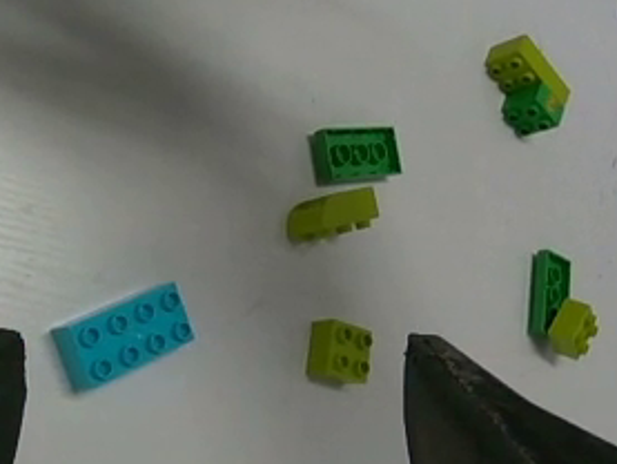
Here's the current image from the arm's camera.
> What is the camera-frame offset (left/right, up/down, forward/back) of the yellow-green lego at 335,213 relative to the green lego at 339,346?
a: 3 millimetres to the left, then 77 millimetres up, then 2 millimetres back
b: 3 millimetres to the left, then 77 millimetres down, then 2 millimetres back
a
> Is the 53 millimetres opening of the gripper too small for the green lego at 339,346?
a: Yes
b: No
b
